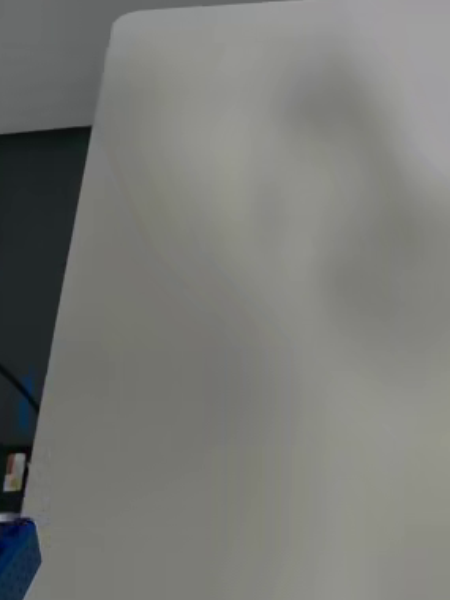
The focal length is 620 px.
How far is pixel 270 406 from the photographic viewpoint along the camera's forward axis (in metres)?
0.51

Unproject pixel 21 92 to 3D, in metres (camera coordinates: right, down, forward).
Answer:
(-0.601, -0.612, 1.935)

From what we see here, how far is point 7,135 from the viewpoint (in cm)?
204.6

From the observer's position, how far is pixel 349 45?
34.63 inches

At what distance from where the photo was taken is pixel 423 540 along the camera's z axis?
42.2cm

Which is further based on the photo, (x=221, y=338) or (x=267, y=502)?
(x=221, y=338)

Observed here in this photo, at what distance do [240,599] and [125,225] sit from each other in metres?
0.40

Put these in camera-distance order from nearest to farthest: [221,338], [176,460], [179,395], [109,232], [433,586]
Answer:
1. [433,586]
2. [176,460]
3. [179,395]
4. [221,338]
5. [109,232]

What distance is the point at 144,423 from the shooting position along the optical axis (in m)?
0.50

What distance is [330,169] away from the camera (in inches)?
27.73

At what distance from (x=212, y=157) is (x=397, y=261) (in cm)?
25.8

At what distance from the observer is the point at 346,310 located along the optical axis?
0.57 meters

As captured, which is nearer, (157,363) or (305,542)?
(305,542)

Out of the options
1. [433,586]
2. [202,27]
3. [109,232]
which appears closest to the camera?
[433,586]

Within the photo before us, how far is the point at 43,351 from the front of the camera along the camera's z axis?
150.7 centimetres

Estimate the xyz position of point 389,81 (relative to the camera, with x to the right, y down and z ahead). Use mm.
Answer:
(213, -283, 813)

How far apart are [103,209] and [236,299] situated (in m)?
0.20

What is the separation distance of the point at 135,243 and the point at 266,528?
0.33 metres

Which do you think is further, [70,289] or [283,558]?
[70,289]

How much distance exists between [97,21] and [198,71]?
42.89 inches

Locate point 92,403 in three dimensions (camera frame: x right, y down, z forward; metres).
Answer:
(-0.110, 0.086, 0.520)

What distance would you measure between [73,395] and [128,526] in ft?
0.42

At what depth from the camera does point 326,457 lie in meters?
0.47
